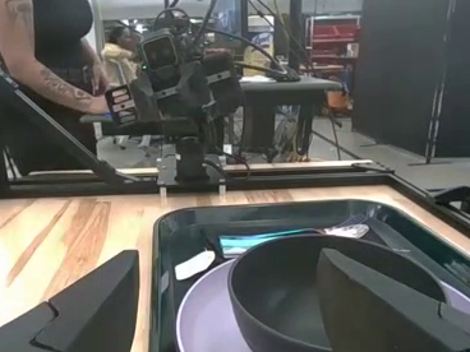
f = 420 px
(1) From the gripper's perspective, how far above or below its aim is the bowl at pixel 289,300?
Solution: down by 156mm
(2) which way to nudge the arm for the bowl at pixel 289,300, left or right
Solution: right
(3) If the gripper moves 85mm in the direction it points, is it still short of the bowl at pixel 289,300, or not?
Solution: yes
